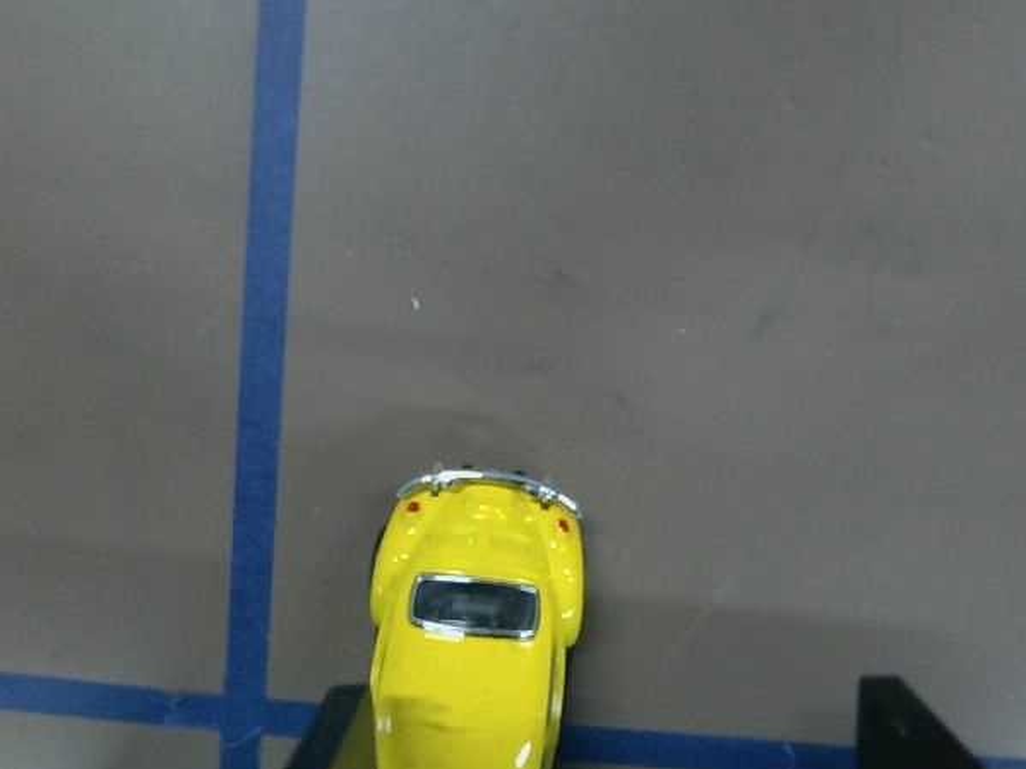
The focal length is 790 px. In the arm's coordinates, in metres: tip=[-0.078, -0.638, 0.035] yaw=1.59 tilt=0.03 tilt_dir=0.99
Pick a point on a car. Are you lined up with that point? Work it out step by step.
Car: at (477, 566)
Where the gripper would land: (598, 637)
Offset right in the image ≈ -0.027 m
Offset up in the image ≈ 0.028 m
Image right, in the arm's axes = (cos(yaw), sin(yaw)) = (cos(1.59), sin(1.59)) = (-0.019, 1.000)
Image up, in the arm's axes = (-sin(yaw), cos(yaw)) = (-1.000, -0.019)
Move = offset right · image right + offset up · image up = -0.027 · (-0.019, 1.000) + 0.028 · (-1.000, -0.019) = (-0.027, -0.028) m
Goal = tip + move = (-0.078, -0.638) + (-0.027, -0.028) = (-0.105, -0.666) m
Distance to move = √((-0.027)² + (-0.028)²) = 0.039 m
Lined up (within 0.02 m)? 0.039 ≥ 0.02, so no
